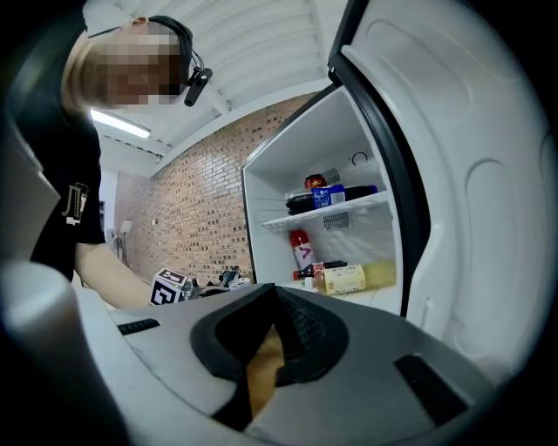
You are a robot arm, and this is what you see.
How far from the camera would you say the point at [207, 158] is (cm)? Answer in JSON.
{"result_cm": 170.4}

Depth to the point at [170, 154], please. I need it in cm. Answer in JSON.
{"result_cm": 212.7}

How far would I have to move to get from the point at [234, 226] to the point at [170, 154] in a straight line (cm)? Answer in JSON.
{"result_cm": 237.1}

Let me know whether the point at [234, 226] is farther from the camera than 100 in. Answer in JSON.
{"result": false}

